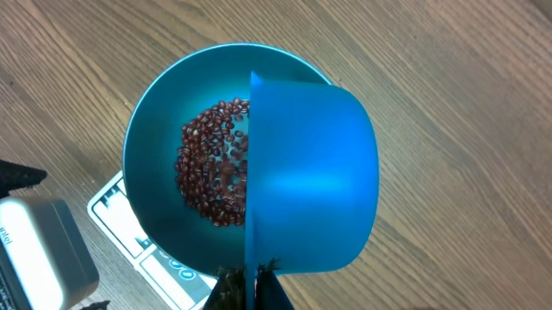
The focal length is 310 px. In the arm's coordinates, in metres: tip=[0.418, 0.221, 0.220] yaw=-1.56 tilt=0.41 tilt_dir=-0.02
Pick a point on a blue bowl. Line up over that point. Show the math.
Blue bowl: at (206, 77)
Spot straight below the gripper: (254, 200)
Offset right in the image ≈ -0.038 m
Offset up in the image ≈ 0.104 m
Image right, in the arm's axes = (cos(yaw), sin(yaw)) = (cos(-1.56), sin(-1.56)) = (0.011, -1.000)
Image up, in the arm's axes = (-sin(yaw), cos(yaw)) = (1.000, 0.011)
Move = offset right × image right + offset up × image up = -0.038 × (0.011, -1.000) + 0.104 × (1.000, 0.011) = (0.104, 0.039) m
Goal = tip + move = (0.418, 0.221) + (0.104, 0.039) = (0.522, 0.260) m
Length of the move = √(0.104² + 0.039²) = 0.111 m
Lined up already (within 0.02 m)? 0.111 ≥ 0.02, so no
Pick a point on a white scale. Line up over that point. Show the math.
White scale: at (183, 286)
Spot straight below the gripper: (254, 200)
Offset right in the image ≈ -0.069 m
Offset up in the image ≈ -0.084 m
Image right, in the arm's axes = (cos(yaw), sin(yaw)) = (cos(-1.56), sin(-1.56)) = (0.011, -1.000)
Image up, in the arm's axes = (-sin(yaw), cos(yaw)) = (1.000, 0.011)
Move = offset right × image right + offset up × image up = -0.069 × (0.011, -1.000) + (-0.084) × (1.000, 0.011) = (-0.085, 0.068) m
Goal = tip + move = (0.418, 0.221) + (-0.085, 0.068) = (0.333, 0.289) m
Length of the move = √((-0.085)² + 0.068²) = 0.109 m
Lined up already (within 0.02 m)? 0.109 ≥ 0.02, so no
